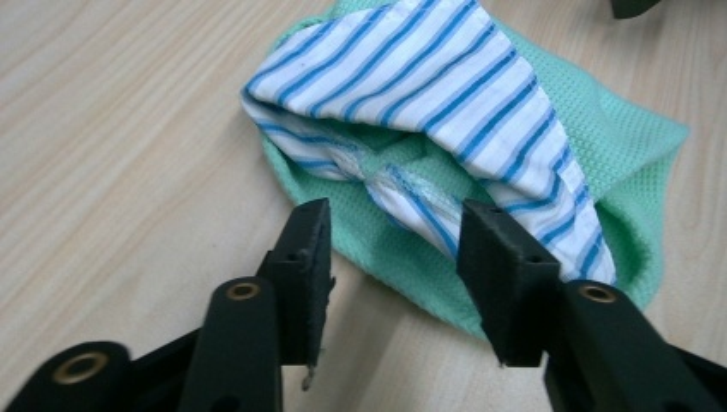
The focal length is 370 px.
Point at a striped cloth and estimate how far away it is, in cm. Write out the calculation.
Pixel: (412, 67)
Edges: (300, 31), (593, 207)
Size in the image = sqrt((593 - 300)**2 + (207 - 31)**2) = 342 px
Real size ~ 12.0 cm
Distance from the camera = focal length * real size / size in the image = 370 * 12.0 / 342 = 13.0 cm
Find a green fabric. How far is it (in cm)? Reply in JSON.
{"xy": [626, 139], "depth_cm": 14.7}
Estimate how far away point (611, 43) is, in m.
0.198
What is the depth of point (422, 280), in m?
0.135
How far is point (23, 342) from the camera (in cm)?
12.2
